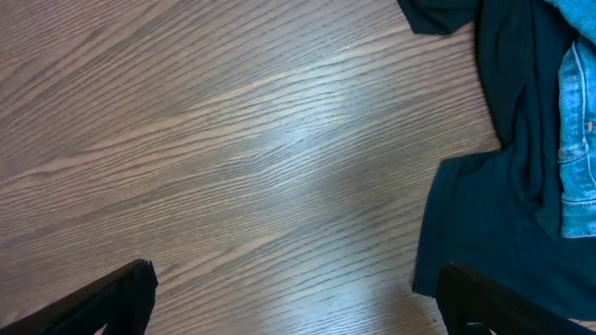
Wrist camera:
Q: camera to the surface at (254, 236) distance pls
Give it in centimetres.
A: 33.9
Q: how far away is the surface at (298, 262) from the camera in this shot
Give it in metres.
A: 0.335
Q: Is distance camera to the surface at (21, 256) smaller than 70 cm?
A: Yes
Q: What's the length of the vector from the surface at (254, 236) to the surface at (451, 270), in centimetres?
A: 27.2
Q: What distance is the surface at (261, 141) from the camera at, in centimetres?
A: 32.8
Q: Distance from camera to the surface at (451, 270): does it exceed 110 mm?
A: No
